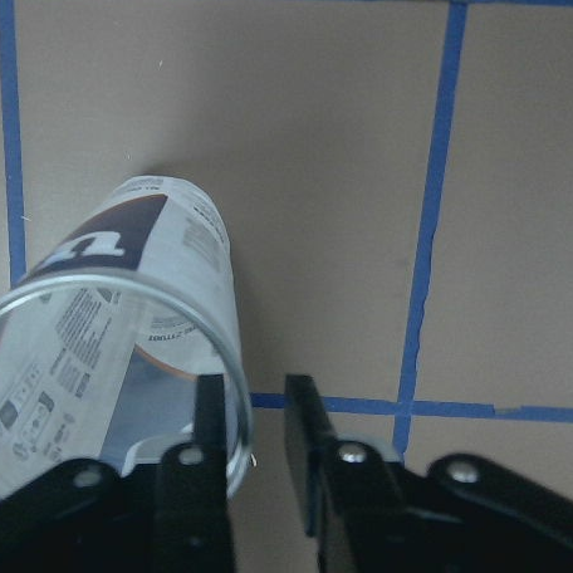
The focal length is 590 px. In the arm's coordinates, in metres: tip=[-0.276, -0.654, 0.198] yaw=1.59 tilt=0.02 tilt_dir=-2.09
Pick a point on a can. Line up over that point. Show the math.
Can: pixel (82, 365)
Going straight down, the gripper lands at: (256, 411)
Gap right in the image ≈ -0.062 m
Gap up in the image ≈ -0.007 m (measured in the arm's xy plane; from this camera angle, the point appears above the landing spot)
Image right, in the arm's axes = (cos(yaw), sin(yaw)) = (cos(1.59), sin(1.59)) = (-0.019, 1.000)
Image up, in the arm's axes = (-sin(yaw), cos(yaw)) = (-1.000, -0.019)
Move = gap right × image right + gap up × image up = -0.062 × (-0.019, 1.000) + (-0.007) × (-1.000, -0.019) = (0.008, -0.062) m
Goal = tip + move = (-0.276, -0.654) + (0.008, -0.062) = (-0.268, -0.716) m
Distance to move = √(0.008² + (-0.062)²) = 0.063 m
Lined up before moving (within 0.02 m)? 0.063 ≥ 0.02, so no
